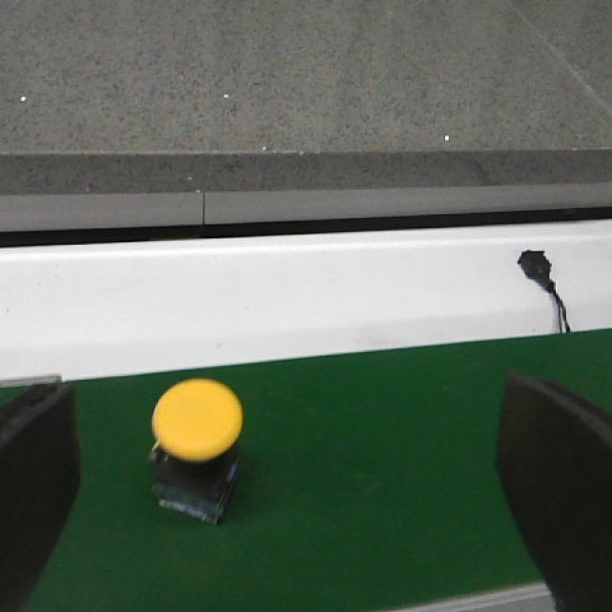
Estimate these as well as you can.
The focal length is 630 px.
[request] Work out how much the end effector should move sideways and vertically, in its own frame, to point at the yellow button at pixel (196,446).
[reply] Move the gripper 3.6 cm left and 8.5 cm down.
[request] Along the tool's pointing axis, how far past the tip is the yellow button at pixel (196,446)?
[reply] The yellow button at pixel (196,446): 12.4 cm.
